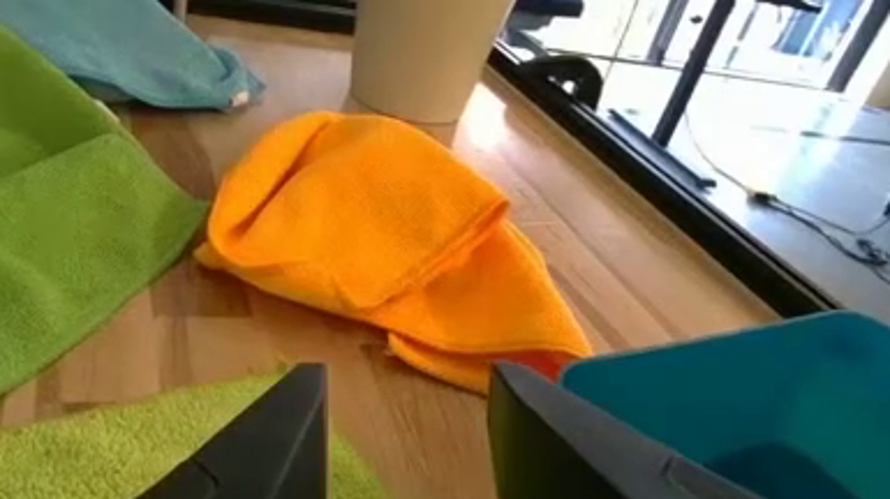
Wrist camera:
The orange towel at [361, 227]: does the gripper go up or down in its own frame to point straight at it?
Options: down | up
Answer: down
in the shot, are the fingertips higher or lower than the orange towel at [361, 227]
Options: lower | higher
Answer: lower
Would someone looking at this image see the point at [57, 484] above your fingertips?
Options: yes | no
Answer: no
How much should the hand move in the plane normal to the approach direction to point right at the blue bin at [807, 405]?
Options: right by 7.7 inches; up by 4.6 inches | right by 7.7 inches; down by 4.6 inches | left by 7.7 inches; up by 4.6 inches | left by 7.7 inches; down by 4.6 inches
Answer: right by 7.7 inches; down by 4.6 inches
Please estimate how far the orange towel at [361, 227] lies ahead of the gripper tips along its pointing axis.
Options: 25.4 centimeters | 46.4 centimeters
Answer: 25.4 centimeters
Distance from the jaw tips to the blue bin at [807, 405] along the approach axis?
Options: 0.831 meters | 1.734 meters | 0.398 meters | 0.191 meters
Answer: 0.191 meters
